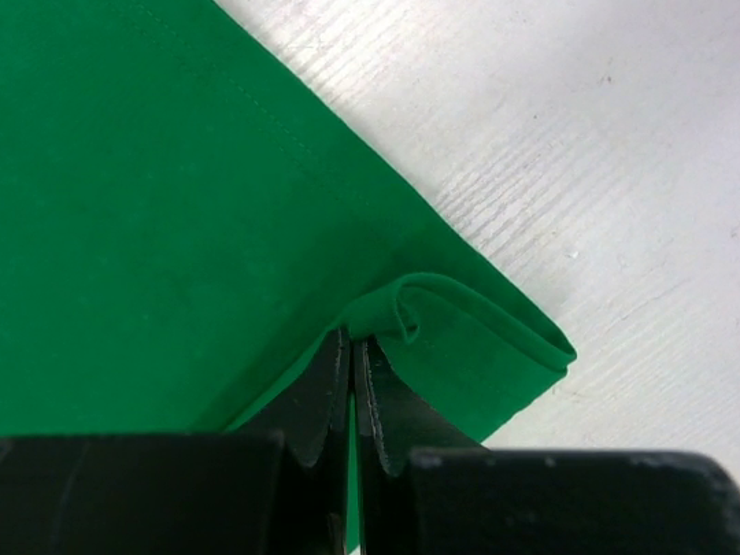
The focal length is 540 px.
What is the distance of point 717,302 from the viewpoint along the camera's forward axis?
0.632ft

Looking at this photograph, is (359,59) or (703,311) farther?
(703,311)

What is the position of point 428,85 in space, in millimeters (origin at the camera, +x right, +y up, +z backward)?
(18, 60, -169)

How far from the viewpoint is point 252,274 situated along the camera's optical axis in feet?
0.596

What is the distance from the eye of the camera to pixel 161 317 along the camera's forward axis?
7.25 inches

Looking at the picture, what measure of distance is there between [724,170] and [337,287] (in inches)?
5.30

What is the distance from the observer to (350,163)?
173 millimetres

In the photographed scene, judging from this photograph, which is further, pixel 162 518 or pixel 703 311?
pixel 703 311

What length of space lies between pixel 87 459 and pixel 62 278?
0.170 metres

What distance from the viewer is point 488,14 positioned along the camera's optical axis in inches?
6.48

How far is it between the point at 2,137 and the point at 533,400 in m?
0.199

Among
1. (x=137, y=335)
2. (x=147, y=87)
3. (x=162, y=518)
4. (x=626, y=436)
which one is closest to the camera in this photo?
(x=162, y=518)

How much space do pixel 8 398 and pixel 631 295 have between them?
225 millimetres

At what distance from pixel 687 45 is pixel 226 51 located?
0.143 m

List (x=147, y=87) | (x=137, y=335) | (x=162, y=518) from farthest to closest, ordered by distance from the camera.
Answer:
(x=137, y=335), (x=147, y=87), (x=162, y=518)

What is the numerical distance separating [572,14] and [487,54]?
0.028 metres

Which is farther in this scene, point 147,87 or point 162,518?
point 147,87

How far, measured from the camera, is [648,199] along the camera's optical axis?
0.181 metres

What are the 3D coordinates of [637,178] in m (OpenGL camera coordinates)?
(0.089, 0.033, -0.180)

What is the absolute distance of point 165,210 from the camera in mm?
175

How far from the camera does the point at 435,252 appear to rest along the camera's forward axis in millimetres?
181

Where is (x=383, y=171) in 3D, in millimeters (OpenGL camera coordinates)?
(4, 34, -174)

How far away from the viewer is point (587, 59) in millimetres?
169
